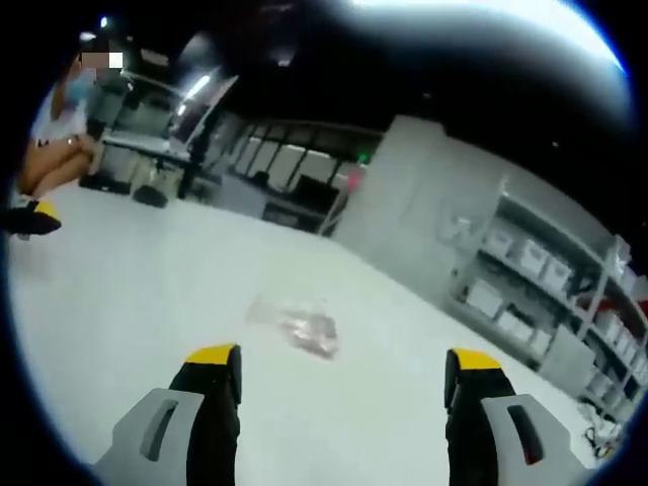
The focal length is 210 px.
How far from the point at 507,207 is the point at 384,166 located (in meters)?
1.701

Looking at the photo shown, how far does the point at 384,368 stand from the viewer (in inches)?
11.20

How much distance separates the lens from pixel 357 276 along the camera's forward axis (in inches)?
27.92

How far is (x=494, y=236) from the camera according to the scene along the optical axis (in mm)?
1678

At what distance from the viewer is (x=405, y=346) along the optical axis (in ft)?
1.260

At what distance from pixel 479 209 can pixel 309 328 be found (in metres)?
2.666

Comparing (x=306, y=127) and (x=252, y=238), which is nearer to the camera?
(x=252, y=238)

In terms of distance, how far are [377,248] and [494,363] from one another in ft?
8.738

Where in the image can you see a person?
[56, 132]

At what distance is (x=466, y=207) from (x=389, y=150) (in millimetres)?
1305

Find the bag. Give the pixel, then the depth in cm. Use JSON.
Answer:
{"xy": [299, 326], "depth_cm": 27.8}

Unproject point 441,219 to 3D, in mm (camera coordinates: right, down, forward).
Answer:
(1279, -399, 2387)

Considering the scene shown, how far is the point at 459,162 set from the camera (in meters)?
2.315

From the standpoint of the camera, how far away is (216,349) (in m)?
0.089

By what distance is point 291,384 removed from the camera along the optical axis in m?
0.184

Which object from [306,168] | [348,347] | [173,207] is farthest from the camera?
[306,168]

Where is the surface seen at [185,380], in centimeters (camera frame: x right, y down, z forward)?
(-5.9, 5.0, 5.7)

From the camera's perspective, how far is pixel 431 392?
26.0 cm

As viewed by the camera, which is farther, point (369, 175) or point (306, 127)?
point (306, 127)
